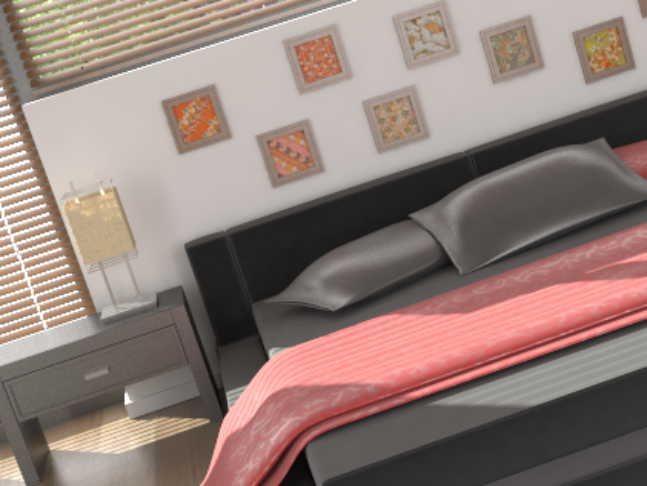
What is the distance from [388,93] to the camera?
5035mm

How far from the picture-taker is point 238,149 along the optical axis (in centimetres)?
500

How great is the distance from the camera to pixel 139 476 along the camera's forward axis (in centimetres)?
434

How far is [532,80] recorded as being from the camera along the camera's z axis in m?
5.09

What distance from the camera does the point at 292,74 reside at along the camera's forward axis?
4982 mm

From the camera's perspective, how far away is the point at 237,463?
10.9 ft

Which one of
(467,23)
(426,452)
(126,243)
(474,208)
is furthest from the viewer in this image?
(467,23)

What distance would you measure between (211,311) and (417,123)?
1.03 m

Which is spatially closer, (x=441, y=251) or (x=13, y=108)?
(x=441, y=251)

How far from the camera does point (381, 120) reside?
504 cm

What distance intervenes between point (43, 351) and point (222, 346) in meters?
0.65

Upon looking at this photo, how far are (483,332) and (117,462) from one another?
1723 mm

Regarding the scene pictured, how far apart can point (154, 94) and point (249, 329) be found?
0.91 m

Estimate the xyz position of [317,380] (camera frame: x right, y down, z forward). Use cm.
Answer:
(-1, 34, 340)

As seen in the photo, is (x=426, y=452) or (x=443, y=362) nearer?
(x=426, y=452)

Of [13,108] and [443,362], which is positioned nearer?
[443,362]

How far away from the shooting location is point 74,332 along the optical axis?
4.73m

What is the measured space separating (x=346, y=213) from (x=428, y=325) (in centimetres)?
127

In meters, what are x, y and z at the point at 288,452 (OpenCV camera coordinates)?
(-0.08, 0.49, 3.16)

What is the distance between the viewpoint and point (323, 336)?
159 inches

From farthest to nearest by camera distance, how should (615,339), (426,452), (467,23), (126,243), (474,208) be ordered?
1. (467,23)
2. (126,243)
3. (474,208)
4. (615,339)
5. (426,452)

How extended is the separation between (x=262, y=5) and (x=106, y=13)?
575mm

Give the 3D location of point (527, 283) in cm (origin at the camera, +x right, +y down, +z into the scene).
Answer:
(57, 11, 377)
